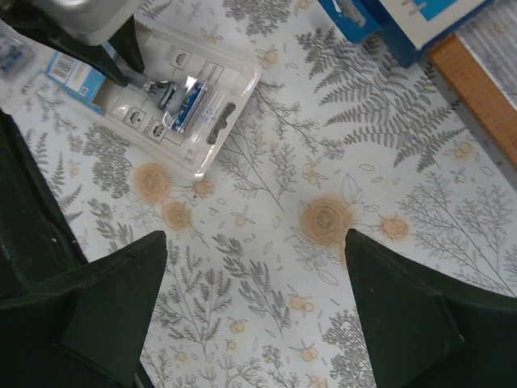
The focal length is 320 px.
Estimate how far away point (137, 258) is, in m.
0.113
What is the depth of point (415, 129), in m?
0.257
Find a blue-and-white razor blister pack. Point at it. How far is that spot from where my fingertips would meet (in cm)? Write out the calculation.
Where the fingertips would meet: at (255, 238), depth ≈ 14.9 cm
Blue-and-white razor blister pack: at (178, 111), depth ≈ 25.4 cm
Ahead = object depth - fingertip depth = 25.4 - 14.9 = 10.5 cm
Right of the fingertips ≈ -6.3 cm
Down from the fingertips ≈ -8.8 cm
Total distance = √(ahead² + right² + down²) = √(10.5² + (-6.3)² + (-8.8)²) = 15.1 cm
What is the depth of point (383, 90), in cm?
26.1
